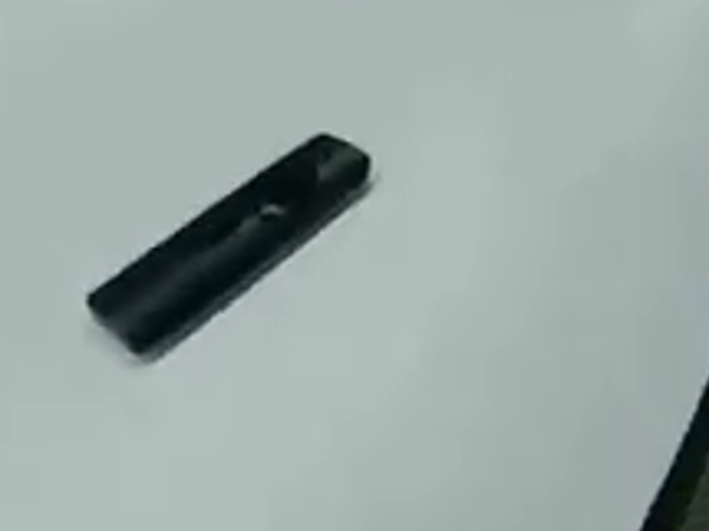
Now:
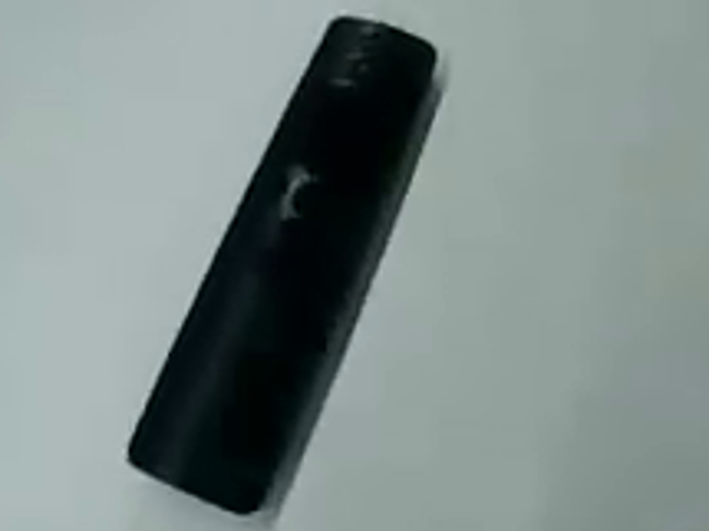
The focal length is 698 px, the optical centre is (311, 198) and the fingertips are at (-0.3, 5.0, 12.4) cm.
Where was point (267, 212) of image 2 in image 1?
[243, 217]
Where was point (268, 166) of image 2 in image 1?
[245, 192]
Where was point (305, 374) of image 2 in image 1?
[211, 296]
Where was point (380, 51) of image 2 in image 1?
[341, 154]
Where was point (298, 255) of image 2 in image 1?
[251, 243]
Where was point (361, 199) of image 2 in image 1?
[290, 226]
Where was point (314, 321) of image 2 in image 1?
[232, 270]
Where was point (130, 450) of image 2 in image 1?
[90, 297]
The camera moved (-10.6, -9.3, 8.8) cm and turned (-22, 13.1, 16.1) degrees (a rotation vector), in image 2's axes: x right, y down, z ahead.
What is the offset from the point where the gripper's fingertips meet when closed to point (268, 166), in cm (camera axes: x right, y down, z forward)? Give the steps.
In image 1: (245, 192)
Lens distortion: small
Without the rotation = (245, 192) rotated by (22, -13.1, -16.1) degrees = (26, -50)
Disparity in x = 26 - 268 = -242 px
Pixels from centre = 26 - 311 = -285 px
Depth = (focal length · move right - pixels from centre · move ahead) / disparity = (698 · (-10.6) - (-285) · 8.8) / (-242) = (-7398.8 - (-2508)) / (-242) = -4890.8 / (-242) = 20.2 cm
Right of the camera = (x - centre x) · depth / focal length = (268 - 311) · 20.2 / 698 = -1.2 cm
Down from the camera = (y - centre y) · depth / focal length = (166 - 198) · 20.2 / 698 = -0.9 cm
From the fingertips = (right, down, depth) - fingertips = (-1.2, -0.9, 20.2) - (-0.3, 5.0, 12.4) = (-0.9, -5.9, 7.8) cm
Would the fingertips close on that exact spot? no
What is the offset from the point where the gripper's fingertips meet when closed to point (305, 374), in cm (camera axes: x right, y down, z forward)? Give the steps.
In image 1: (211, 296)
Lens distortion: small
Without the rotation = (211, 296) rotated by (22, -13.1, -16.1) degrees = (32, 74)
Disparity in y = 74 - 374 = -300 px
Pixels from centre = 74 - 198 = -124 px
Depth = (focal length · move down - pixels from centre · move ahead) / disparity = (698 · (-9.3) - (-124) · 8.8) / (-300) = (-6491.4 - (-1091.2)) / (-300) = -5400.2 / (-300) = 18.0 cm
Right of the camera = (x - centre x) · depth / focal length = (305 - 311) · 18.0 / 698 = -0.2 cm
Down from the camera = (y - centre y) · depth / focal length = (374 - 198) · 18.0 / 698 = 4.5 cm
From the fingertips = (right, down, depth) - fingertips = (-0.2, 4.5, 18.0) - (-0.3, 5.0, 12.4) = (0.1, -0.5, 5.6) cm
Would the fingertips close on that exact spot? no
